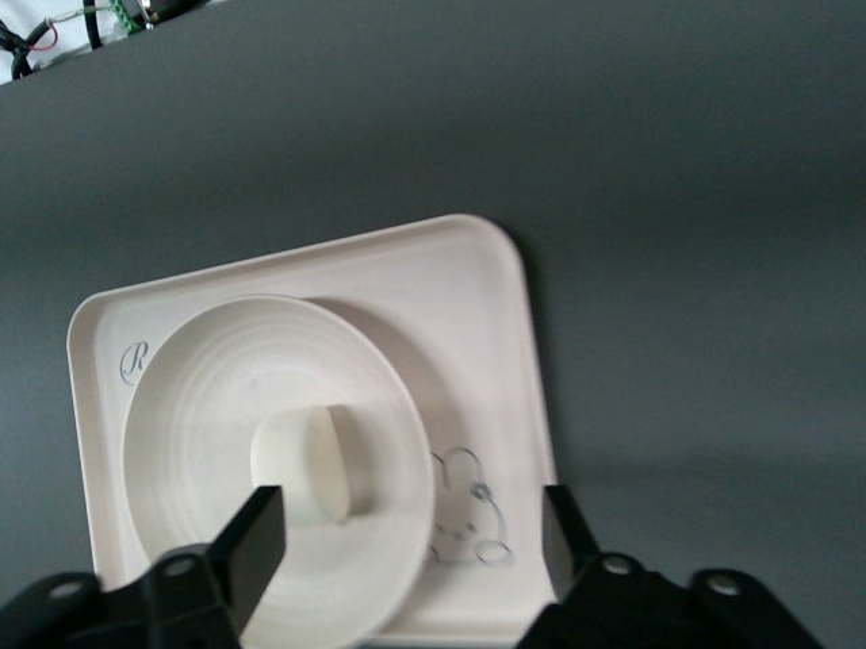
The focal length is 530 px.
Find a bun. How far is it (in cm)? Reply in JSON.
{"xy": [309, 467], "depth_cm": 26.5}
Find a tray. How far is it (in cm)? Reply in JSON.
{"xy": [472, 311], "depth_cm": 28.0}
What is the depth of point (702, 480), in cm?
25.3
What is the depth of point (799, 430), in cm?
24.1
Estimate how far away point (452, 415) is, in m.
0.284
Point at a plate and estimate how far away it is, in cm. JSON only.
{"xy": [203, 392], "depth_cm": 32.3}
